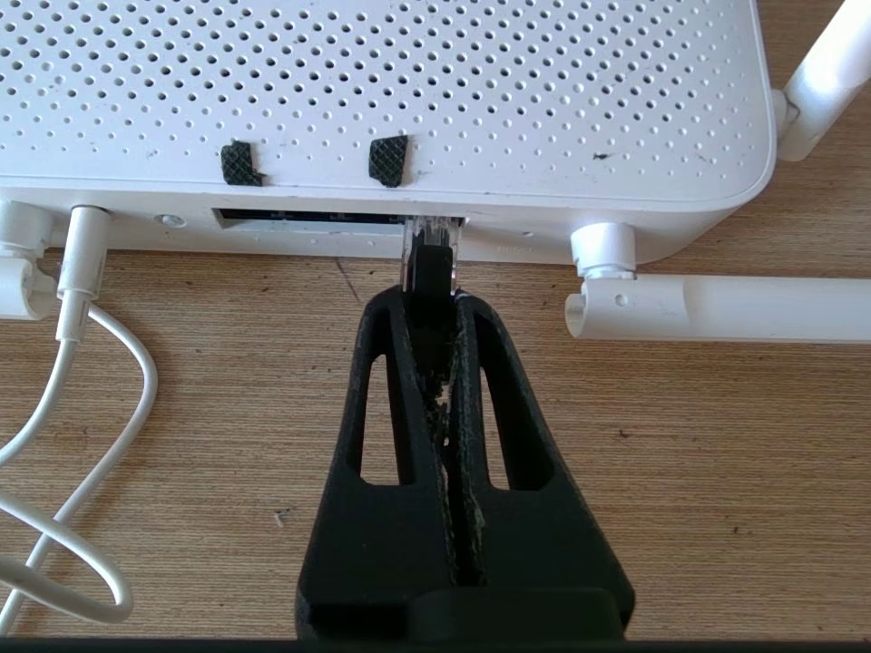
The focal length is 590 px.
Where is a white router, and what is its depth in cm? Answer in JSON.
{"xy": [205, 116], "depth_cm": 12.1}
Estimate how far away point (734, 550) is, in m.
0.14
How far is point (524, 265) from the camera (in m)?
0.16
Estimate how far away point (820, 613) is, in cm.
13.7
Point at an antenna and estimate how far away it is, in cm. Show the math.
Location: (846, 46)
Edges: (812, 47), (862, 85)
Size in pixels = sqrt((862 - 812)^2 + (85 - 47)^2) = 63 px
Real size ≈ 1.3 cm
Distance = focal length * real size / size in pixels = 590 * 1.3 / 63 = 12.2 cm
